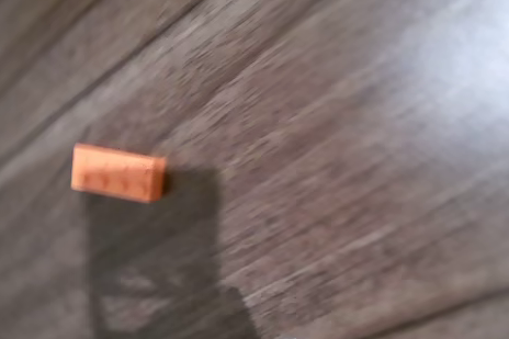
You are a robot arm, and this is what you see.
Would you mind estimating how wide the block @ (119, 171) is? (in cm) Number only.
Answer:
1.8
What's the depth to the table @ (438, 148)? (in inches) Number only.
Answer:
5.1
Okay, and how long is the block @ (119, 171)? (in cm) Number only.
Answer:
3.8
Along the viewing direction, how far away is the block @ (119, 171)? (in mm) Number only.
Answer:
149
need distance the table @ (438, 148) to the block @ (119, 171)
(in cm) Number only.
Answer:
11.6
